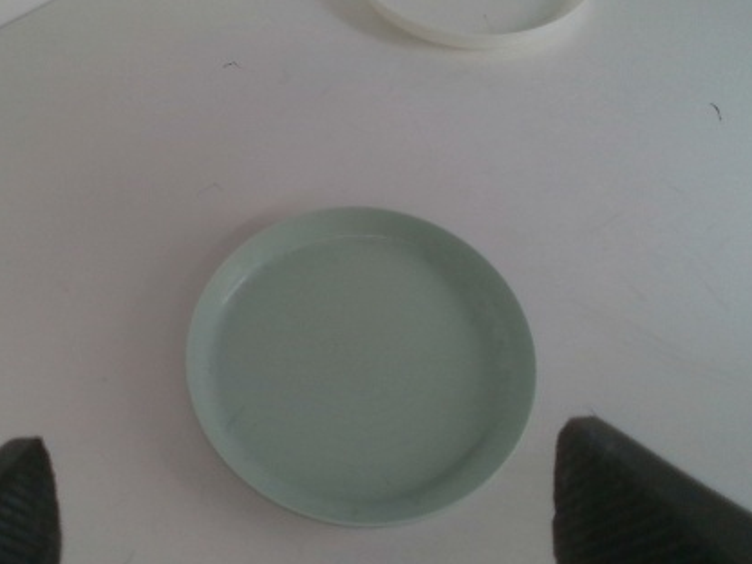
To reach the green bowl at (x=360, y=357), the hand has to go right.
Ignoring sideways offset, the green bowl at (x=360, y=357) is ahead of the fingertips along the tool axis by 13 in.
